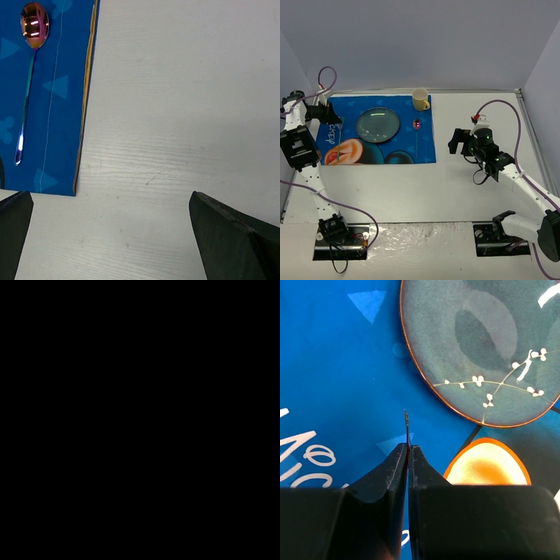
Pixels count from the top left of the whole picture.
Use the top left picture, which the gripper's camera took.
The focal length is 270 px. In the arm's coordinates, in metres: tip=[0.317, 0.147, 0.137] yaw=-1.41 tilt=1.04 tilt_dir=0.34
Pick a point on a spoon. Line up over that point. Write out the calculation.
Spoon: pixel (35, 27)
Spot straight below the gripper: (149, 198)
Offset right in the image ≈ -0.132 m
Offset up in the image ≈ 0.216 m
Image right, in the arm's axes = (cos(yaw), sin(yaw)) = (cos(-1.41), sin(-1.41)) = (0.160, -0.987)
Image up, in the arm's axes = (-sin(yaw), cos(yaw)) = (0.987, 0.160)
Move = offset right × image right + offset up × image up = -0.132 × (0.160, -0.987) + 0.216 × (0.987, 0.160) = (0.192, 0.165) m
New position = tip + move = (0.317, 0.147) + (0.192, 0.165) = (0.509, 0.312) m
Distance to move = √(0.192² + 0.165²) = 0.253 m
Lined up already (within 0.02 m)? 0.253 ≥ 0.02, so no
